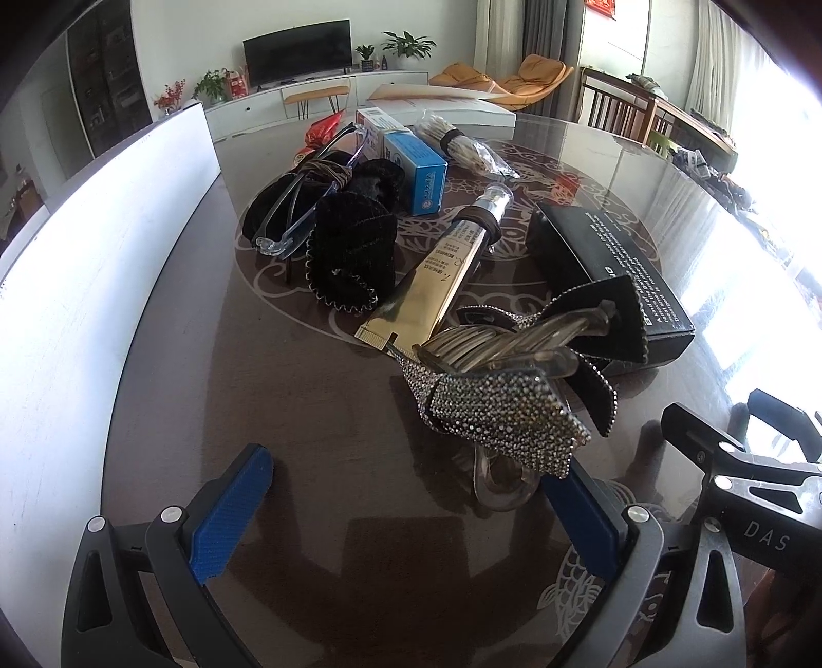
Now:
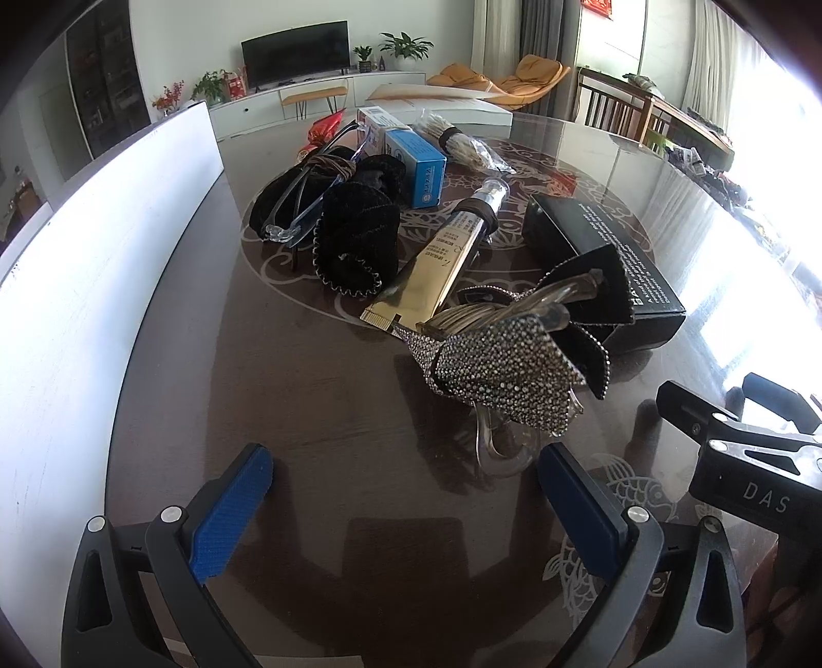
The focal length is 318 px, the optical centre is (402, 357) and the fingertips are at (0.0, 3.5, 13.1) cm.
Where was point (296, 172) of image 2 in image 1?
[290, 179]
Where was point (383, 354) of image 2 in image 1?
[379, 370]
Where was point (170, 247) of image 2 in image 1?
[165, 253]
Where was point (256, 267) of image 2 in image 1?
[249, 278]
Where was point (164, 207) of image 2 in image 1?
[159, 212]
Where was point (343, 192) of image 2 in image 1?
[336, 202]
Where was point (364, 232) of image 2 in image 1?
[358, 246]
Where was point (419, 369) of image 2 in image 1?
[414, 400]
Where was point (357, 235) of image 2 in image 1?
[351, 250]
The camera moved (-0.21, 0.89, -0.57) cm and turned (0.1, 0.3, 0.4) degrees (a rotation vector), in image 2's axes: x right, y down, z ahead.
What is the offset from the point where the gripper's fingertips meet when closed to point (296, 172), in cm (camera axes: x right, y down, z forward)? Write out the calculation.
Same point in image 1: (290, 179)
Lens distortion: too large to triangulate
Depth ≈ 16.3 cm
Right of the camera ≈ -6.5 cm
Down from the camera ≈ -11.3 cm
Offset = (right, down, depth) − fingertips = (-6.5, -11.3, 16.3) − (0.0, 3.5, 13.1) = (-6.5, -14.8, 3.2) cm
If I closed now, would that point be between the fingertips? no
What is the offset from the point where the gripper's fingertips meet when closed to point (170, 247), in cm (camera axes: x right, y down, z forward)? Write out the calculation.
Same point in image 1: (165, 253)
Lens distortion: too large to triangulate
Depth ≈ 19.4 cm
Right of the camera ≈ -18.7 cm
Down from the camera ≈ -8.8 cm
Offset = (right, down, depth) − fingertips = (-18.7, -8.8, 19.4) − (0.0, 3.5, 13.1) = (-18.7, -12.3, 6.3) cm
If I closed now, would that point be between the fingertips? no
